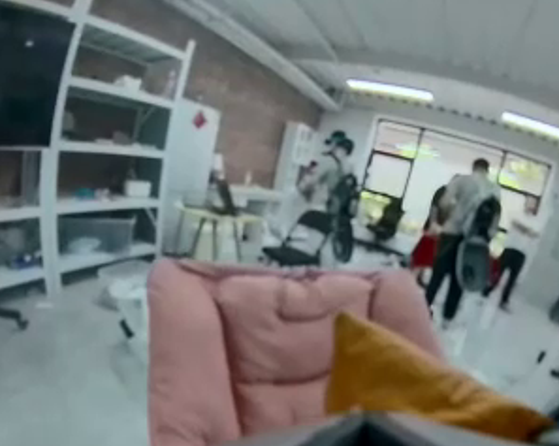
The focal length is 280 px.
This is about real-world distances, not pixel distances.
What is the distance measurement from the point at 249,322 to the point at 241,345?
1.75 inches

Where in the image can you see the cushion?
(422, 381)

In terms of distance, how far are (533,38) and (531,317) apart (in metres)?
3.347

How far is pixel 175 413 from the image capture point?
344mm

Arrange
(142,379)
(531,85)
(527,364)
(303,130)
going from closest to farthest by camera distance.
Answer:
(142,379) < (527,364) < (531,85) < (303,130)

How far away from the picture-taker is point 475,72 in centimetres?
270.4

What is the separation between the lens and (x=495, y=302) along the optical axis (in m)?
3.046

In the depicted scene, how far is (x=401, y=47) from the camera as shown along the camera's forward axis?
3008 millimetres

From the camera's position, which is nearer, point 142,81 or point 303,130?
point 142,81

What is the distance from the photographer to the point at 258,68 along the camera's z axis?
3.985 m

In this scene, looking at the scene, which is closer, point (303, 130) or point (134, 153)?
point (134, 153)

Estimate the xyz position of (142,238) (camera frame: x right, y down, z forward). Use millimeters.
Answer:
(-1333, 115, 2776)

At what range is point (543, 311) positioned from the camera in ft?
9.406

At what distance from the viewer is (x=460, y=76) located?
2799mm

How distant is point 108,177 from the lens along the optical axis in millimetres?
2693

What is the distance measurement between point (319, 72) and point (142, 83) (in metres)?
2.788

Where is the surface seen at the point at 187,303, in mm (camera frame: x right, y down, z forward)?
(-158, 130, 472)

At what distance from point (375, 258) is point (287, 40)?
137.35 inches
